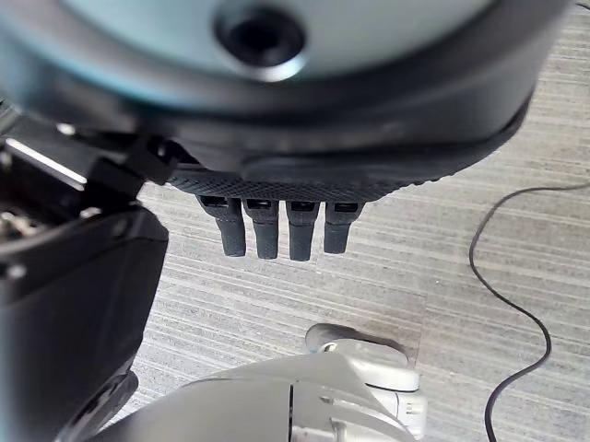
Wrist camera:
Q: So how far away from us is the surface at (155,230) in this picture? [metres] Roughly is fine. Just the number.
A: 0.09
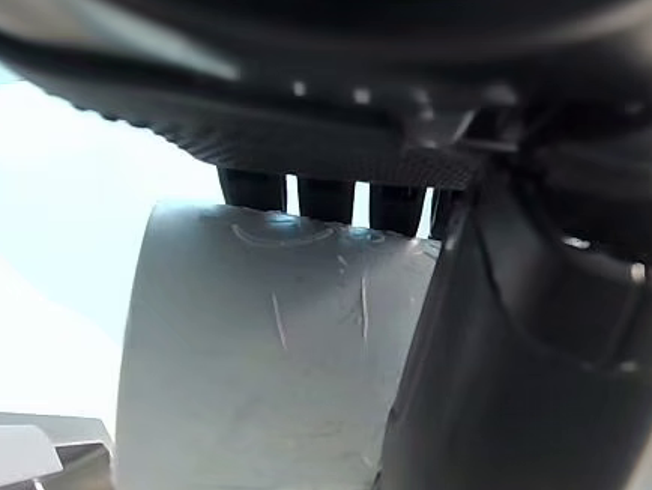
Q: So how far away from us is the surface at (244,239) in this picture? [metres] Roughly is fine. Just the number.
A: 0.09
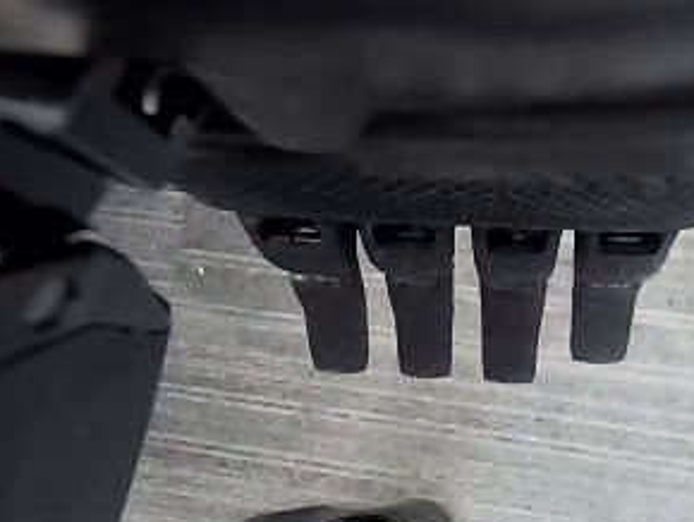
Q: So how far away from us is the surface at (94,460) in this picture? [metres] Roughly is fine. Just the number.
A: 0.10
